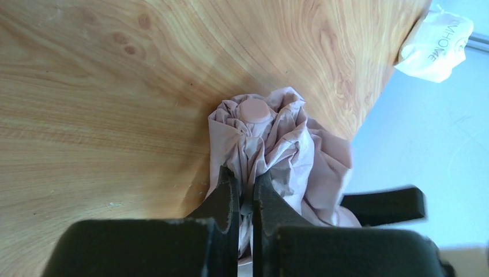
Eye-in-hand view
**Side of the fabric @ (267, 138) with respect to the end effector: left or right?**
The fabric @ (267, 138)? right.

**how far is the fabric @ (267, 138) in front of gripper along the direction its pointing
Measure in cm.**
Close to 0.8 cm.

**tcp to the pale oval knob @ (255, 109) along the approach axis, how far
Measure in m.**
Roughly 0.018 m.

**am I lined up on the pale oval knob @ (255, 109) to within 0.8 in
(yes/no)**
No.

